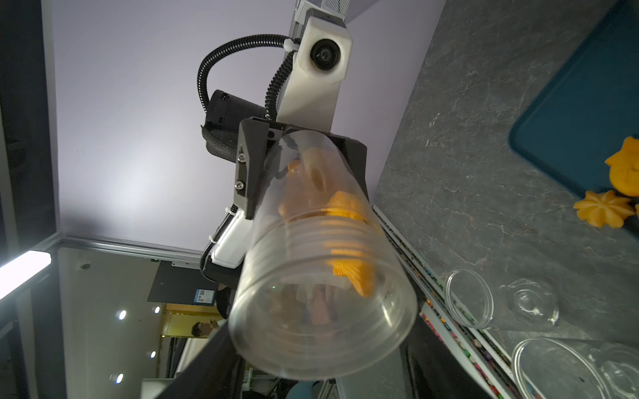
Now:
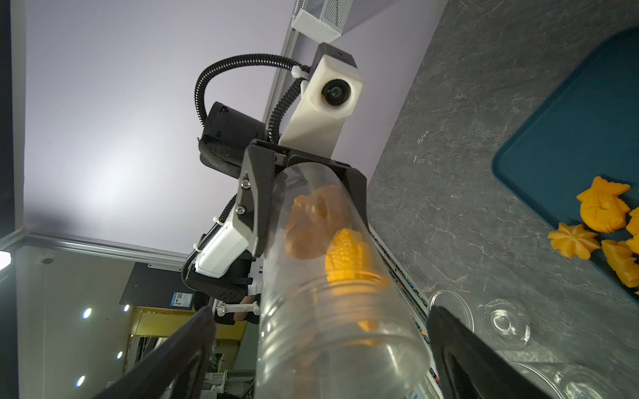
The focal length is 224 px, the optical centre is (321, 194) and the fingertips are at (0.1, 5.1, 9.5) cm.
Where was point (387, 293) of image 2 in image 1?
[372, 232]
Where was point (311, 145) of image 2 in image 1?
[308, 119]
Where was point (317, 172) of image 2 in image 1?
[315, 138]
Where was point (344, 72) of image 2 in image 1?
[330, 30]
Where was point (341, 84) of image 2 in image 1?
[329, 45]
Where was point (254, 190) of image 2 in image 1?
[247, 158]
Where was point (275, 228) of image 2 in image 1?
[265, 190]
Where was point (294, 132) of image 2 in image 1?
[289, 107]
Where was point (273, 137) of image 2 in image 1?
[270, 114]
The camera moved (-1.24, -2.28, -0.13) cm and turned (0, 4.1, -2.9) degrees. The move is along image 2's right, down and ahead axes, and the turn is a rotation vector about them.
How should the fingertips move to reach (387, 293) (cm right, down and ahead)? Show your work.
Same point in image 1: (372, 232)
Lens distortion: small
Without the rotation = (372, 232) rotated by (0, -4.1, 2.9) degrees = (353, 234)
Shift in y = 234 - 293 = -59 px
Pixels from centre = 234 - 194 = 40 px
Depth = (focal length * move down - pixels from centre * move ahead) / shift = (224 * (-2.28) - 40 * (-0.13)) / (-59) = (-510.72 - (-5.2)) / (-59) = -505.52 / (-59) = 8.6 cm
Right of the camera ~ 2.5 cm
Down from the camera ~ 3.6 cm
From the fingertips = (right, down, depth) - fingertips = (2.5, 3.6, 8.6) - (0.1, 5.1, 9.5) = (2.4, -1.5, -0.9) cm
Is that point where the fingertips would close? maybe
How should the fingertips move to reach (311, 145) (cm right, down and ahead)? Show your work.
Same point in image 1: (308, 119)
Lens distortion: small
Without the rotation = (308, 119) rotated by (0, -4.1, 2.9) degrees = (296, 118)
Shift in y = 118 - 145 = -27 px
Pixels from centre = 118 - 194 = -76 px
Depth = (focal length * move down - pixels from centre * move ahead) / shift = (224 * (-2.28) - (-76) * (-0.13)) / (-27) = (-510.72 - 9.88) / (-27) = -520.6 / (-27) = 19.3 cm
Right of the camera ~ -0.8 cm
Down from the camera ~ -3.9 cm
From the fingertips = (right, down, depth) - fingertips = (-0.8, -3.9, 19.3) - (0.1, 5.1, 9.5) = (-0.9, -9.0, 9.8) cm
Is that point where the fingertips would close? no
